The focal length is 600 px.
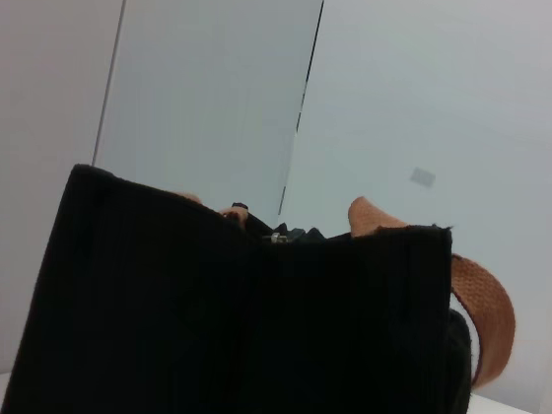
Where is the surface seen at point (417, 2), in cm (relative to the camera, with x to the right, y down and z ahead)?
(20.2, -29.4, 87.2)

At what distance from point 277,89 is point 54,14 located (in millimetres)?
411

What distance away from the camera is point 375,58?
2.917 ft

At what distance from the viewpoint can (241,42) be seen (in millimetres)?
752

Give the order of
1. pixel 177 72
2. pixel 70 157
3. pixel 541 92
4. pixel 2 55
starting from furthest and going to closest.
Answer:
pixel 541 92, pixel 177 72, pixel 70 157, pixel 2 55

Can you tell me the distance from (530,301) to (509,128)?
0.231 metres

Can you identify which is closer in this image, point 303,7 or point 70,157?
point 70,157

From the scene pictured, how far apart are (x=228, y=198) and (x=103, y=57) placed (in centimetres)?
30.1

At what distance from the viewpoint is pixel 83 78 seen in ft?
1.733

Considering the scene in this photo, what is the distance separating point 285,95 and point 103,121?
0.372 metres

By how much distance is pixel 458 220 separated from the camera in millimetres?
843

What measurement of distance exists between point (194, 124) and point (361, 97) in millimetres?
304

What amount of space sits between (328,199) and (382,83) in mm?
188

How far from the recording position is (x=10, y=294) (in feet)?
1.667

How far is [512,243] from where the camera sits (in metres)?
0.819

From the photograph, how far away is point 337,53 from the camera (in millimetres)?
908

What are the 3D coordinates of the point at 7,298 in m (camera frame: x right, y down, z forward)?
(-0.227, 0.077, 0.506)

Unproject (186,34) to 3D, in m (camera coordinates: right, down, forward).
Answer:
(-0.097, -0.187, 0.648)

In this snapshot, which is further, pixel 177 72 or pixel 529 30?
pixel 529 30

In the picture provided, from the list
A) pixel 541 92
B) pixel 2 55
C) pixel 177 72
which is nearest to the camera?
pixel 2 55

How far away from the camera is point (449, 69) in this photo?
85.4cm

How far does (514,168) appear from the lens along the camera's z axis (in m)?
0.822

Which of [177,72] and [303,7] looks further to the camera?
[303,7]
